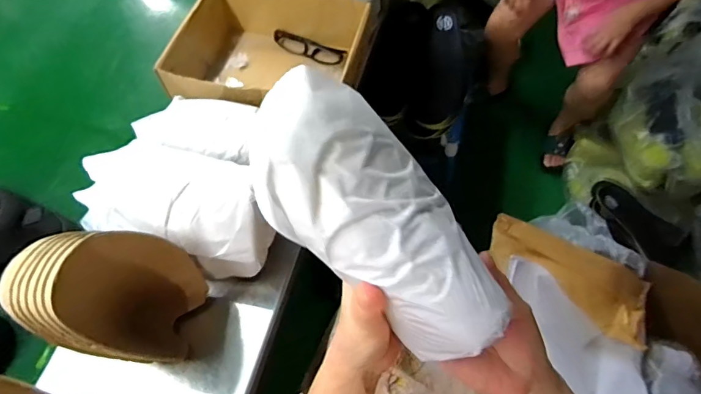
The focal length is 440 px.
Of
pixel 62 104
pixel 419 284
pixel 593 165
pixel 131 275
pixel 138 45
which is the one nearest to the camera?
pixel 419 284

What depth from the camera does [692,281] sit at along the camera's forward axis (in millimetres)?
824

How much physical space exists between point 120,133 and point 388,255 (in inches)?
23.97

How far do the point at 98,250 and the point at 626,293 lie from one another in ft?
2.796

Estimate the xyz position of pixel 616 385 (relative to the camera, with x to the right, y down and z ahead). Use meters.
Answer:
(0.457, 0.324, 0.759)

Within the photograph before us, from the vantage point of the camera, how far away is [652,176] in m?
1.191

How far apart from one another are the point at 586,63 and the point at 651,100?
0.232m

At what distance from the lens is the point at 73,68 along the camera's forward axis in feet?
2.602

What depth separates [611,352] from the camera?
2.555 ft

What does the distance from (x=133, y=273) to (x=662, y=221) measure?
1351 millimetres

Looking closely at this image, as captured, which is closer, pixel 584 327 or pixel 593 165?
pixel 584 327

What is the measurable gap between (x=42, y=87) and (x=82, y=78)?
0.065 metres

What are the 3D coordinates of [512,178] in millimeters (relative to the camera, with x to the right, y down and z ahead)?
(533, -61, 1452)

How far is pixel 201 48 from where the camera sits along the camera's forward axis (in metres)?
0.685

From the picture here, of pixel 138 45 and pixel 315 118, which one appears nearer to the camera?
pixel 315 118

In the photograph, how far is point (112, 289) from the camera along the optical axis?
439mm

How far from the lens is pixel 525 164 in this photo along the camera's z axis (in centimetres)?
146.6

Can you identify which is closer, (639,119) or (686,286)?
(686,286)

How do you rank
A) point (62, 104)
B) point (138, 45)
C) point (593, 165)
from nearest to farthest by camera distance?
point (62, 104), point (138, 45), point (593, 165)

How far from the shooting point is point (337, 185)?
0.276 metres

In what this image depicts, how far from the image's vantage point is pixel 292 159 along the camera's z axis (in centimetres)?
27.0

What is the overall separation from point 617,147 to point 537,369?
3.856 ft

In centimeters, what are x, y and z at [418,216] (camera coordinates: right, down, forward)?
(4.4, 1.3, 28.6)
